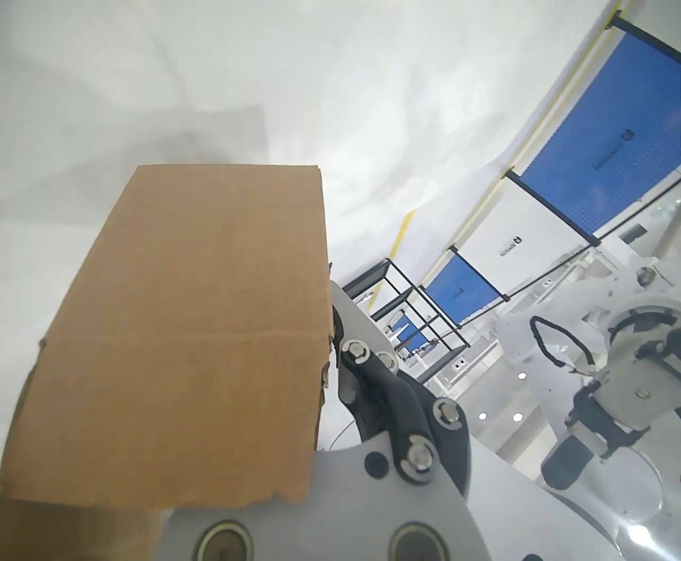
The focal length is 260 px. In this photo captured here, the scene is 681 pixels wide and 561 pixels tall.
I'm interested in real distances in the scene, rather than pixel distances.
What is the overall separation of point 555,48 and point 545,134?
3.021 m

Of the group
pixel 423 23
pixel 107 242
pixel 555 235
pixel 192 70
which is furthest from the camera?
pixel 555 235

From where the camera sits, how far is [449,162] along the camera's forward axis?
36.1 cm

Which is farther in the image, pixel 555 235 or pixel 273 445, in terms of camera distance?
pixel 555 235

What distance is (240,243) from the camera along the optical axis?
0.245 feet

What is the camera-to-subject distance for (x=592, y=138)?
2002 millimetres

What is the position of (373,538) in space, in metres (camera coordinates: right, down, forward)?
(0.009, 0.047, 0.044)

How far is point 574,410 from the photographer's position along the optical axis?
0.587ft

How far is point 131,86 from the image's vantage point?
9.6 centimetres

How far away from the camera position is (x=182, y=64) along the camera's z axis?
4.00 inches

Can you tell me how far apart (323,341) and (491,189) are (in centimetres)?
356.0

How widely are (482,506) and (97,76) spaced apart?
52.4cm

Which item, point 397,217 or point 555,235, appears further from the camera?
point 555,235

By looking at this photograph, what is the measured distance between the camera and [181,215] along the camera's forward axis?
8.0cm

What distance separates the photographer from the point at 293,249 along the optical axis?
0.247 ft

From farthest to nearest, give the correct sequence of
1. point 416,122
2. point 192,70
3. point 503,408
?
point 503,408, point 416,122, point 192,70

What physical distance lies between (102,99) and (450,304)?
17.036ft

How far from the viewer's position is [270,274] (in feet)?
0.228

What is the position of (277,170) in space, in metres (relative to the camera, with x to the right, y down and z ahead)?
(-0.019, -0.044, 0.097)

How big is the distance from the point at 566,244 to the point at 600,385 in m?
3.485

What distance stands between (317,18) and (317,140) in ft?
0.229

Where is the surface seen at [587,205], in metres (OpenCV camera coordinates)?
(2.520, -0.773, 2.277)

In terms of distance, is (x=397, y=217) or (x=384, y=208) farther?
(x=397, y=217)
